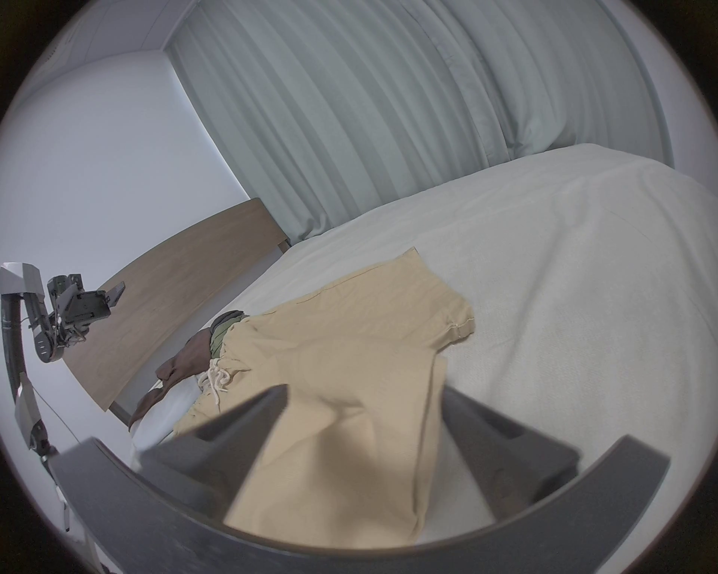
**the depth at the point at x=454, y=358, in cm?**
14.7 centimeters or so.

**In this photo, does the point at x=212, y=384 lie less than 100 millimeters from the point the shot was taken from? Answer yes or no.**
no

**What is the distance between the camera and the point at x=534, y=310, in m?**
Close to 0.132 meters.

